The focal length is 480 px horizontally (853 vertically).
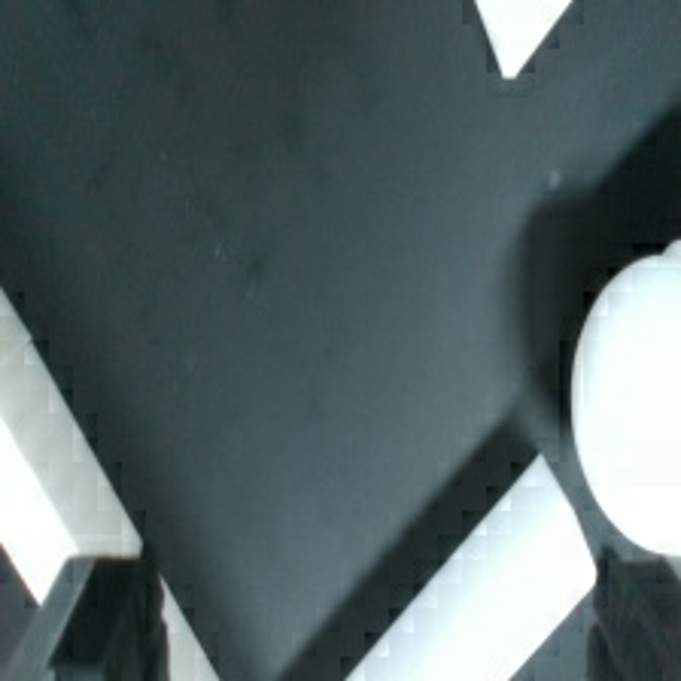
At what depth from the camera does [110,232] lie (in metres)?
0.187

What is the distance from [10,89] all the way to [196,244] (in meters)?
0.073

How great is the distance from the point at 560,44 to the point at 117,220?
6.86 inches

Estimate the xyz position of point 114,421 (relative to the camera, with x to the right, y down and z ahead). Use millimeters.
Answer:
(-96, 20, 199)

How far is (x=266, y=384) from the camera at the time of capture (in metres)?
0.200

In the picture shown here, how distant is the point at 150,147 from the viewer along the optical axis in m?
0.183

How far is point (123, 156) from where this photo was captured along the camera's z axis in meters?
0.183

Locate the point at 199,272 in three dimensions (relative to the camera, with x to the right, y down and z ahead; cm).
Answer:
(-5.8, -1.4, 19.1)

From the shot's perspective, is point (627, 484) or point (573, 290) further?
point (573, 290)

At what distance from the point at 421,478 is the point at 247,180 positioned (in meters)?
0.102

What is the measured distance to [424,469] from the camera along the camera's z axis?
20.9cm

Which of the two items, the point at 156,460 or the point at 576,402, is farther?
the point at 156,460

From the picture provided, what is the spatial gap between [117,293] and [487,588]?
0.159 metres

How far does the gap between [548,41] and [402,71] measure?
5.6 cm

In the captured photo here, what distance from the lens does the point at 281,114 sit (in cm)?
18.3

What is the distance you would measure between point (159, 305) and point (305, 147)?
0.224 ft

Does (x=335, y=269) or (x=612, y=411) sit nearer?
(x=612, y=411)

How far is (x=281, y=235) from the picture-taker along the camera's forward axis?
0.624 ft

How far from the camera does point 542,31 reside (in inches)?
6.84

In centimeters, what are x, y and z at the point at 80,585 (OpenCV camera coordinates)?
(-4.1, 2.2, 7.4)

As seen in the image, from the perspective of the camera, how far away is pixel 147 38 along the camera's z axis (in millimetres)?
176
